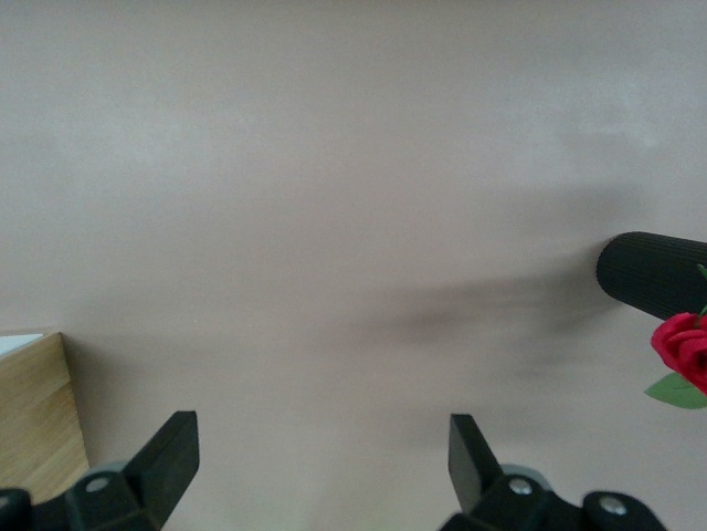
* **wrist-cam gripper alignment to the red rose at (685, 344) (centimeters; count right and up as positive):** [18.7, 1.1]
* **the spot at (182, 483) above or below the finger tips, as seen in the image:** below
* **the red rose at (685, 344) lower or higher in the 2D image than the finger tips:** higher
